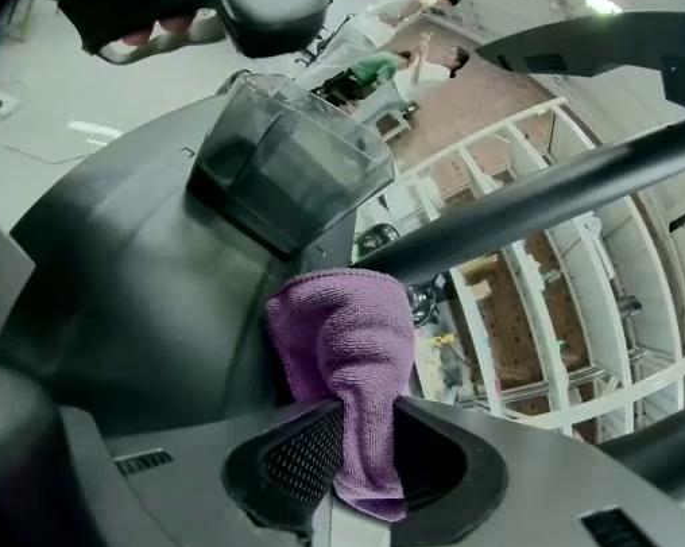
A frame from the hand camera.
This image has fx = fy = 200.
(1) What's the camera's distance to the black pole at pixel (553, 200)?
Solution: ~4.2 inches.
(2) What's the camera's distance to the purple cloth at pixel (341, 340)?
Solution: ~3.9 inches.
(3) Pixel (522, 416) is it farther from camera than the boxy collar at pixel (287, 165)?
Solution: Yes.
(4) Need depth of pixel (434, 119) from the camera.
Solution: ~85.7 inches.
